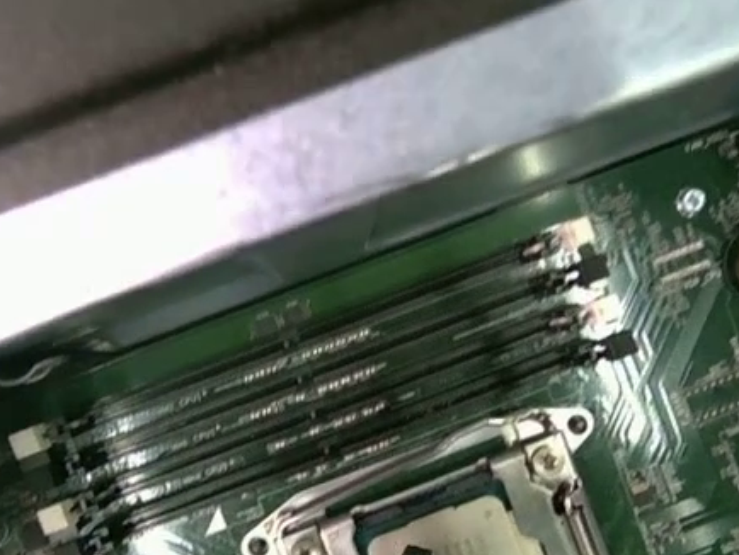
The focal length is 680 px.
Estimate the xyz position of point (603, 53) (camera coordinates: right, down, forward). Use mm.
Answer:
(13, -13, 39)

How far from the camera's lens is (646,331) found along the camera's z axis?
0.627ft

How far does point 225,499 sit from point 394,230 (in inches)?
3.44

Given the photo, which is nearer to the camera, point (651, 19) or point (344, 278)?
point (651, 19)

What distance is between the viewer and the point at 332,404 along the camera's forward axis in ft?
0.601

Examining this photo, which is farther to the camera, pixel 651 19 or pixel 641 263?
pixel 641 263

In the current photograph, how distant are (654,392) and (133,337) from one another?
14.6 cm

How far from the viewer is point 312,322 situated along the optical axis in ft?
0.610

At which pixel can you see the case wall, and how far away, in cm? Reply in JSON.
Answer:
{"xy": [320, 167], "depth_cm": 3.8}

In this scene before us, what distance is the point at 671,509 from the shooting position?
0.187 meters

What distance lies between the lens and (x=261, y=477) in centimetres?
18.1

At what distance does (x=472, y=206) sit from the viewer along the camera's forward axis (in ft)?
0.590

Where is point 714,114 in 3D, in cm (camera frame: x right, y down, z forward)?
(9.1, -4.3, 18.3)

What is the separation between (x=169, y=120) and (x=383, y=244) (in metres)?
0.147

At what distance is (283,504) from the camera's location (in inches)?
7.17

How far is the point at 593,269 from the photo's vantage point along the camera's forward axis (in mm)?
174

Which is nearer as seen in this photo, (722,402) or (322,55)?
(322,55)
